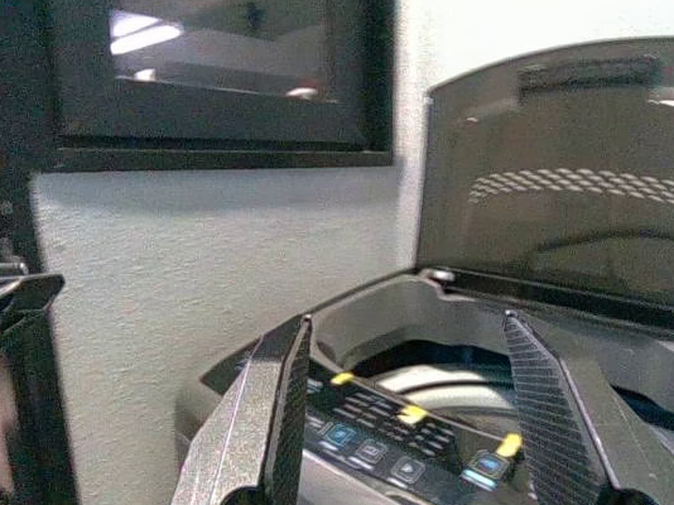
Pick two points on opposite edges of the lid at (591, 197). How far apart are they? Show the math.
Real size ≈ 26.5 cm
Edge pixels: (588, 290), (597, 45)
Size in pixels = √((597 − 588)² + (290 − 45)²) = 245 px
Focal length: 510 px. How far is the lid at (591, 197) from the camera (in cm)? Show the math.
Depth = focal length × real size ÷ size in pixels = 510 × 26.5 ÷ 245 = 55.2 cm
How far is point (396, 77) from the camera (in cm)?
83.8
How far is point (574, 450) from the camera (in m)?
0.075
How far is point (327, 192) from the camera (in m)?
0.800
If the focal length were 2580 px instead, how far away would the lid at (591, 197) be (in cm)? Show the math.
Depth = focal length × real size ÷ size in pixels = 2580 × 26.5 ÷ 245 = 279.1 cm
